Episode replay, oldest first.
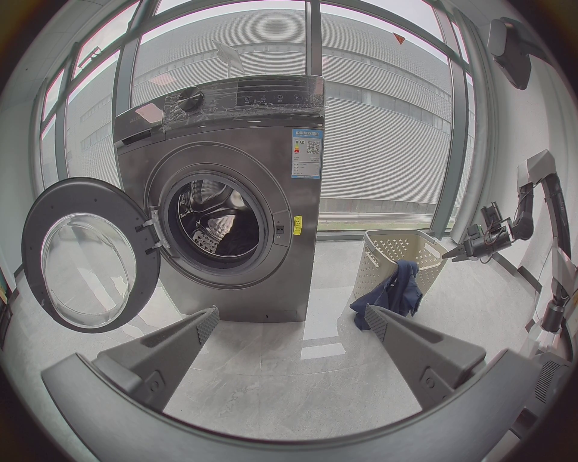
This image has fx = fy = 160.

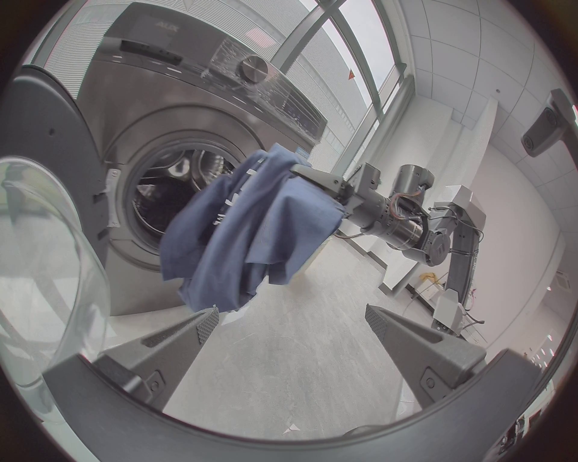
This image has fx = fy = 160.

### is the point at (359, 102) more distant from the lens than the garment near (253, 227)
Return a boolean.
True

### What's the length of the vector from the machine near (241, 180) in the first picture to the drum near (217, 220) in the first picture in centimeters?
approx 42.6 centimetres

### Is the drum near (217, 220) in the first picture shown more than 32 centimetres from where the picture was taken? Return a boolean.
True

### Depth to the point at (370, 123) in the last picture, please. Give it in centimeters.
I'd say 168.1 centimetres.

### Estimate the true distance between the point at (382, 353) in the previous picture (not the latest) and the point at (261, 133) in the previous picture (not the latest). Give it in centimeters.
My estimate is 83.9 centimetres.

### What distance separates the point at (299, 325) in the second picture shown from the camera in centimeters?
The camera is 74.9 centimetres from the point at (299, 325) in the second picture shown.

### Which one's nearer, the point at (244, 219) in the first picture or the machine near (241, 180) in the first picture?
The machine near (241, 180) in the first picture, it seems.

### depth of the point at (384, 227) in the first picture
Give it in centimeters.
134.9 centimetres, roughly.

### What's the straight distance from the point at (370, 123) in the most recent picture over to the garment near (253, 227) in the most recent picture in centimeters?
About 233.5 centimetres, straight-line.

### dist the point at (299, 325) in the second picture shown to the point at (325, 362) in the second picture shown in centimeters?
23.2 centimetres or so.

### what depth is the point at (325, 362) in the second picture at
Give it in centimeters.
The depth is 60.8 centimetres.

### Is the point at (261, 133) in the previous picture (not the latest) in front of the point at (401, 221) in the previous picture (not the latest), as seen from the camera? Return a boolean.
True

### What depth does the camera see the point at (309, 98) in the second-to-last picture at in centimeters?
Its depth is about 26.1 centimetres.

